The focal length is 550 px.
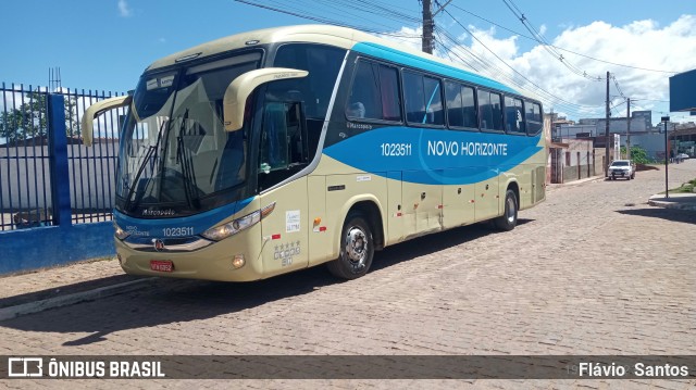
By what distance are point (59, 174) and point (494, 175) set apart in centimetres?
935

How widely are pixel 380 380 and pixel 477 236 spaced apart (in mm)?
9522

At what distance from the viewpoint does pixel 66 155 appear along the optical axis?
10.2 m

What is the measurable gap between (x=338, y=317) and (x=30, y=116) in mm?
6883

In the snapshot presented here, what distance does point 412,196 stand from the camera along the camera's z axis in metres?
9.86

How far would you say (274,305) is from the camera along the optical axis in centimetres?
723

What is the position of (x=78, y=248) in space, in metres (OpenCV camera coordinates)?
(-5.01, 0.99, 10.30)

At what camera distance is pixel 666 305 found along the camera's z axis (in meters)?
6.59

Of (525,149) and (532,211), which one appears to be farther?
(532,211)

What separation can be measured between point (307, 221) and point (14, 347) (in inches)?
143

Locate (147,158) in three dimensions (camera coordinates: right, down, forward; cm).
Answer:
(-261, -48, 721)

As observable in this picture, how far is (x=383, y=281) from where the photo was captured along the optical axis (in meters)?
8.46

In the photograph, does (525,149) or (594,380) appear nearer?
(594,380)

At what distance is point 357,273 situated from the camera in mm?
8609

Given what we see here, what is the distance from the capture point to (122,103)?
8.25 metres

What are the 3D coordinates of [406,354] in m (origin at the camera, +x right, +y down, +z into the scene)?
(0.54, 1.48, 5.13)

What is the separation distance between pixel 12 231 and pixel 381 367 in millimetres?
7429

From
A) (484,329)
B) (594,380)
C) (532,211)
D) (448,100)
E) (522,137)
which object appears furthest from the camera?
(532,211)

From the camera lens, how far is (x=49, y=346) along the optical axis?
232 inches

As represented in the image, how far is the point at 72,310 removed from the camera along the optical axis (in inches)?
297

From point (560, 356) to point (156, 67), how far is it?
638 cm

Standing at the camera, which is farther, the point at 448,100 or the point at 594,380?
the point at 448,100

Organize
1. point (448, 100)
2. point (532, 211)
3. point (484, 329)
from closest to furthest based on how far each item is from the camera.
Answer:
point (484, 329)
point (448, 100)
point (532, 211)
